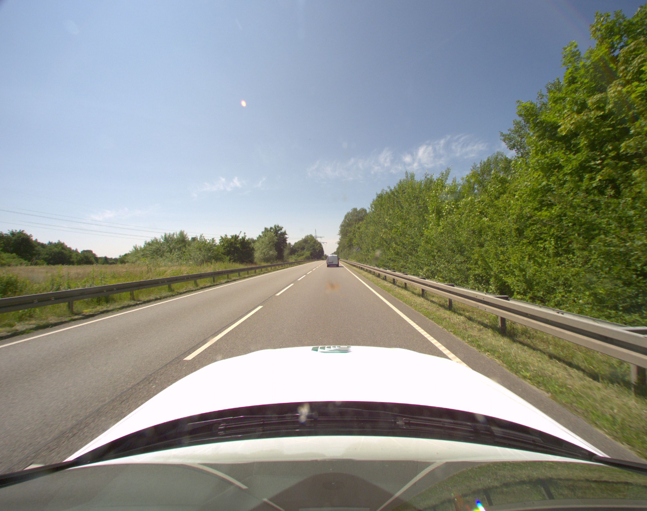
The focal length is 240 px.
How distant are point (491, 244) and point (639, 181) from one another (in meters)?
4.17

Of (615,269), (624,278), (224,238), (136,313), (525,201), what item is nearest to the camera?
(624,278)

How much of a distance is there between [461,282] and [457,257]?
1092 mm

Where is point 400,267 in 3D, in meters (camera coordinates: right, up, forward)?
(5.14, -0.94, 17.31)

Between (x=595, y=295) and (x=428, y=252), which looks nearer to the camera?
(x=595, y=295)

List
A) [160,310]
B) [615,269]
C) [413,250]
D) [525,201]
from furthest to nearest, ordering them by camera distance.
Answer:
[413,250], [525,201], [160,310], [615,269]

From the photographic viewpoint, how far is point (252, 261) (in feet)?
117

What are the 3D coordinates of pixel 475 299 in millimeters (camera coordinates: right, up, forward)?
(2932, -884, 4808)

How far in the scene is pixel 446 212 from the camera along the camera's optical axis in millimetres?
13447

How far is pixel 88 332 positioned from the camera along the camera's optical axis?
509cm

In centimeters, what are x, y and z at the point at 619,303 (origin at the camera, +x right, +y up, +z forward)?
(516, -87, 429)

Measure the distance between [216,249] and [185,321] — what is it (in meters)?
26.2

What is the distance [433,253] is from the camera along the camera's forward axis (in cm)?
1224

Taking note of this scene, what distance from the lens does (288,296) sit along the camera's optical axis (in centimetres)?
921

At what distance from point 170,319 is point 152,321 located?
404 millimetres

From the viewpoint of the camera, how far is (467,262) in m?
9.68

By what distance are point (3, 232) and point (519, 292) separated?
360ft

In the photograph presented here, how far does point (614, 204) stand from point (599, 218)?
1.16 feet

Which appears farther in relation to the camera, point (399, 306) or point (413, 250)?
point (413, 250)

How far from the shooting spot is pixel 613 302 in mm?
4245

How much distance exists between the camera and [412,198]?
56.5ft

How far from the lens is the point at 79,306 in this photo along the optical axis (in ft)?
22.3

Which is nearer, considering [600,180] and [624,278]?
[624,278]
